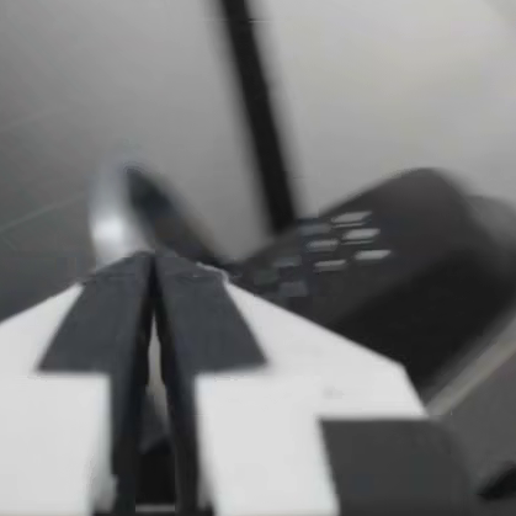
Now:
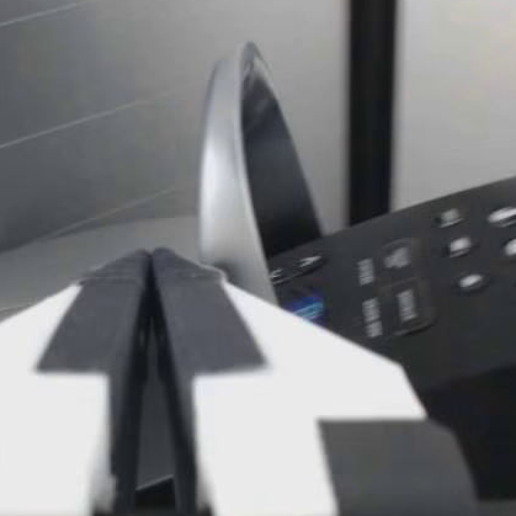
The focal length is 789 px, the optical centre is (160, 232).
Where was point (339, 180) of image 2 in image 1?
[262, 239]
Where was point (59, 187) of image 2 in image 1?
[31, 268]
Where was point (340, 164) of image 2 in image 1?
[261, 225]
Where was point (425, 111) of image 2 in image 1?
[324, 174]
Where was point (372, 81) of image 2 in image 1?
[276, 154]
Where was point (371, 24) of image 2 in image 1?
[267, 109]
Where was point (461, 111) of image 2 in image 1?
[353, 171]
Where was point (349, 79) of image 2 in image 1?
[257, 155]
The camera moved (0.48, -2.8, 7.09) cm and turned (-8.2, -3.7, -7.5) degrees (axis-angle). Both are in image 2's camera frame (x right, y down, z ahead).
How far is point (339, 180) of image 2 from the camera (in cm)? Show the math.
In image 1: (262, 239)
Lens distortion: small
Corrected for the turn = (262, 239) rotated by (8.2, 3.7, 7.5) degrees = (321, 142)
Disparity in y = 142 − 180 = -38 px
Pixels from centre = 142 − 232 = -90 px
Depth = (focal length × move down − pixels from centre × move ahead) / disparity = (789 × (-2.8) − (-90) × 7.09) / (-38) = (-2209.2 − (-638.1)) / (-38) = -1571.1 / (-38) = 41.3 cm
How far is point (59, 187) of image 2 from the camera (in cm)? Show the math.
In image 1: (31, 268)
Lens distortion: small
Corrected for the turn = (31, 268) rotated by (8.2, 3.7, 7.5) degrees = (86, 141)
Disparity in y = 141 − 187 = -46 px
Pixels from centre = 141 − 232 = -91 px
Depth = (focal length × move down − pixels from centre × move ahead) / disparity = (789 × (-2.8) − (-91) × 7.09) / (-46) = (-2209.2 − (-645.19)) / (-46) = -1564.01 / (-46) = 34.0 cm
